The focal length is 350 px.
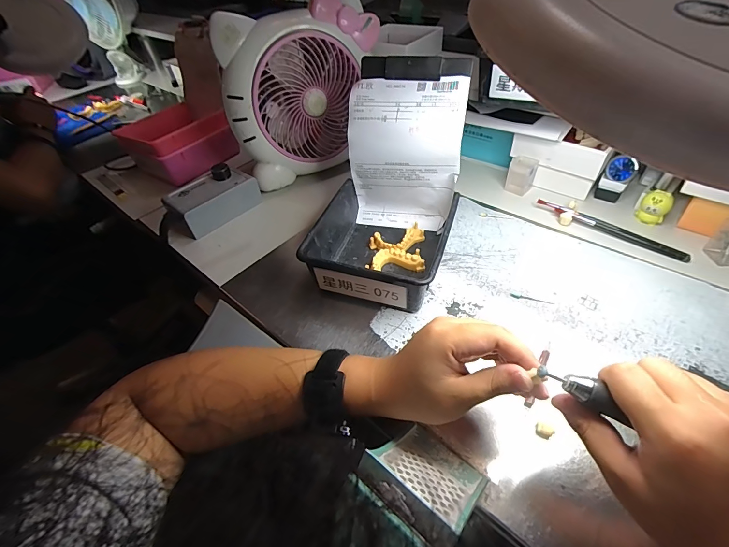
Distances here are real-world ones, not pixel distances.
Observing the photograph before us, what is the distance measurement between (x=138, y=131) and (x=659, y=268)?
0.84 meters

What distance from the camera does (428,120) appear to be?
0.43 meters

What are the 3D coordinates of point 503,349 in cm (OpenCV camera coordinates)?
(10.0, 5.5, 25.2)

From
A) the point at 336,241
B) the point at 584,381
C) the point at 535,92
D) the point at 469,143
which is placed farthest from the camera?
the point at 469,143

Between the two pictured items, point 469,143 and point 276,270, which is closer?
point 276,270

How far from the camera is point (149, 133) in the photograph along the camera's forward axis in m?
0.64

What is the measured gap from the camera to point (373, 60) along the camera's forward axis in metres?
0.44

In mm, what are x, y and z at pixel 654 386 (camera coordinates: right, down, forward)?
(171, 67, 206)

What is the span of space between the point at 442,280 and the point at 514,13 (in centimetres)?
30.7

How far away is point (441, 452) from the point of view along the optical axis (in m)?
0.30

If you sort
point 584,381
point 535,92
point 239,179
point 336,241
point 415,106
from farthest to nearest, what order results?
point 239,179 → point 336,241 → point 415,106 → point 584,381 → point 535,92

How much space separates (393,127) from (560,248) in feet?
0.90

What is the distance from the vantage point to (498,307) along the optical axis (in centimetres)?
41.3

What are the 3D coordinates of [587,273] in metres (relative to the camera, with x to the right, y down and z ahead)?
(0.278, 0.000, 0.437)

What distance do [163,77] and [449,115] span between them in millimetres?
1474

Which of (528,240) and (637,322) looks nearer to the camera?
(637,322)

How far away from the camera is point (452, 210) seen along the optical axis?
44.4 cm

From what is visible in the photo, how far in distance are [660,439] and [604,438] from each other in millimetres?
38

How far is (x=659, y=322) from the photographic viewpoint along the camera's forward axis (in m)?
0.38

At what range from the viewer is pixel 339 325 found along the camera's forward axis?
41.5 centimetres

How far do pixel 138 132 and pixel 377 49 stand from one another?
0.45m

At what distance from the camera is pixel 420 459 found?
28.9 centimetres

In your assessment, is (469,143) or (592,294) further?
(469,143)
